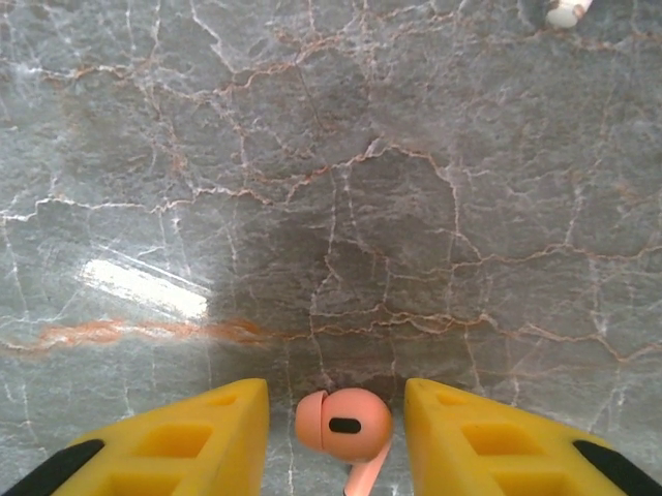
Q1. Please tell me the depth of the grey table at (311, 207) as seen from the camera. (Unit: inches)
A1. 3.3 inches.

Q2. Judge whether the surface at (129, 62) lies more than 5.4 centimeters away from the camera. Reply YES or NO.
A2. YES.

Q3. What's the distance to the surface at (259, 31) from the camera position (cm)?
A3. 7.5 centimeters.

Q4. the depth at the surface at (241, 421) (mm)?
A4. 71 millimeters.

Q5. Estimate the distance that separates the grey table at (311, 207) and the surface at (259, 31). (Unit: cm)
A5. 3.4 centimeters.

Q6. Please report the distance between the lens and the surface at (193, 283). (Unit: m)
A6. 0.088 meters.

